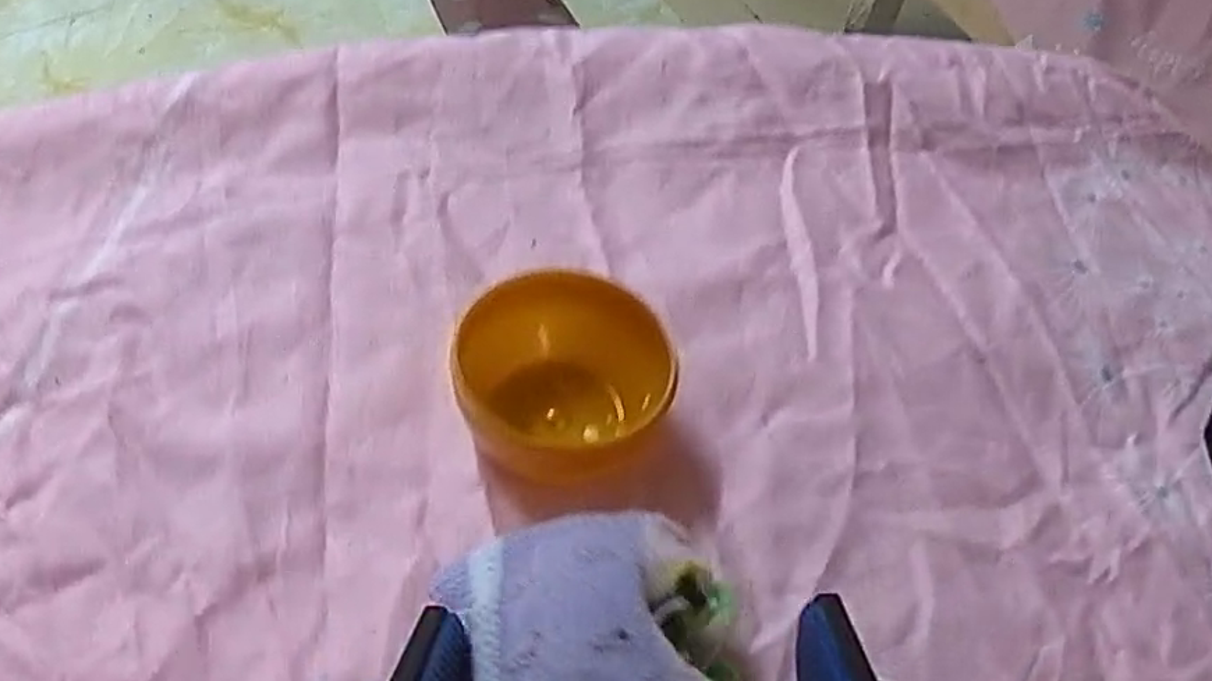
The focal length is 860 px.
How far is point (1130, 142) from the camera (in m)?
0.263
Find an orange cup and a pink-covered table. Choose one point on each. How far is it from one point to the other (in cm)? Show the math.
Orange cup: pixel (563, 373), depth: about 17.2 cm
Pink-covered table: pixel (61, 524), depth: about 14.0 cm
Gap across the image: about 10.2 cm
Depth gap = 17.2 - 14.0 = 3.2 cm
Distance = sqrt(gap across the image^2 + depth gap^2) = sqrt(10.2^2 + 3.2^2) = 10.7 cm
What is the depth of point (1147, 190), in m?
0.251
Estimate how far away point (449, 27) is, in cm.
152.6
